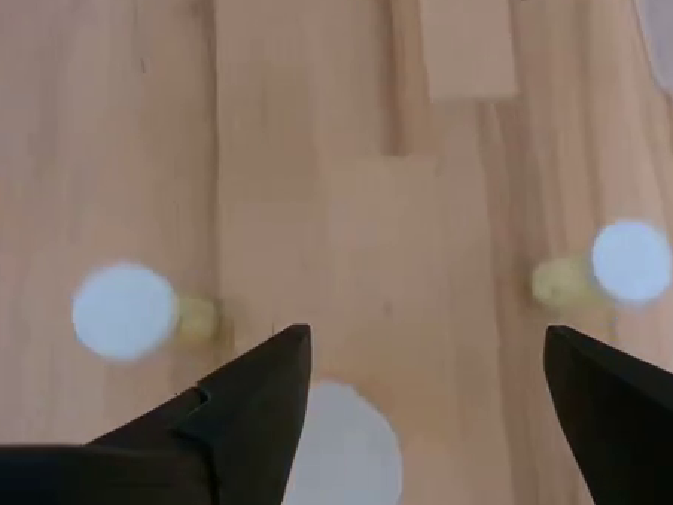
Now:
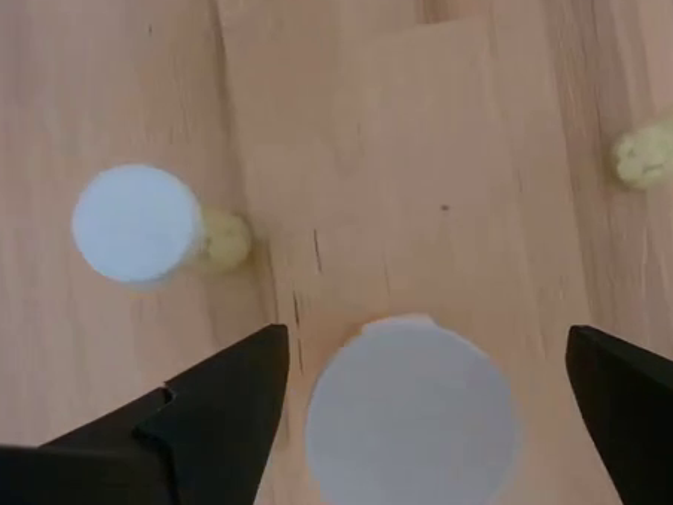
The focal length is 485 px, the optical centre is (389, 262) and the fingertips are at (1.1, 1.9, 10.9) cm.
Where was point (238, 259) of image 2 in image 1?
[205, 336]
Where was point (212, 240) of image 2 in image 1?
[183, 318]
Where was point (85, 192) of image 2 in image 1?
[86, 283]
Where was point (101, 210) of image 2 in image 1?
[99, 299]
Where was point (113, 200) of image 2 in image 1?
[110, 292]
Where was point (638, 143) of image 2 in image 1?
[549, 272]
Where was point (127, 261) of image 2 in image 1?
[112, 340]
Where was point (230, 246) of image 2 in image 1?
[198, 324]
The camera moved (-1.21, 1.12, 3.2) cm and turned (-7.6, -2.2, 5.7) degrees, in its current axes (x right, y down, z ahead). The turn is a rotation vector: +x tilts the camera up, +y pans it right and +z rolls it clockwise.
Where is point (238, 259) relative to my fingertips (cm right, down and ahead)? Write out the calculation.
Same point in image 1: (205, 336)
Lens distortion: small
Without the rotation = (205, 336) rotated by (7.6, 2.2, -5.7) degrees = (233, 287)
Parallax in y = 287 - 259 = 28 px
Pixels from centre = 287 - 262 = 25 px
Depth = (focal length * move down - pixels from centre * move ahead) / parallax = (485 * 1.12 - 25 * 3.2) / 28 = (543.2 - 80) / 28 = 463.2 / 28 = 16.5 cm
Right of the camera = (x - centre x) * depth / focal length = (238 - 389) * 16.5 / 485 = -5.1 cm
Down from the camera = (y - centre y) * depth / focal length = (259 - 262) * 16.5 / 485 = -0.1 cm
From the fingertips = (right, down, depth) - fingertips = (-5.1, -0.1, 16.5) - (1.1, 1.9, 10.9) = (-6.2, -2.0, 5.6) cm
Between the fingers? no
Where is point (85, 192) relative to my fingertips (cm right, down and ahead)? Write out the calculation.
Same point in image 1: (86, 283)
Lens distortion: small
Without the rotation = (86, 283) rotated by (7.6, 2.2, -5.7) degrees = (112, 247)
Parallax in y = 247 - 192 = 55 px
Pixels from centre = 247 - 262 = -15 px
Depth = (focal length * move down - pixels from centre * move ahead) / parallax = (485 * 1.12 - (-15) * 3.2) / 55 = (543.2 - (-48)) / 55 = 591.2 / 55 = 10.7 cm
Right of the camera = (x - centre x) * depth / focal length = (85 - 389) * 10.7 / 485 = -6.7 cm
Down from the camera = (y - centre y) * depth / focal length = (192 - 262) * 10.7 / 485 = -1.5 cm
From the fingertips = (right, down, depth) - fingertips = (-6.7, -1.5, 10.7) - (1.1, 1.9, 10.9) = (-7.8, -3.4, -0.2) cm
Between the fingers? no
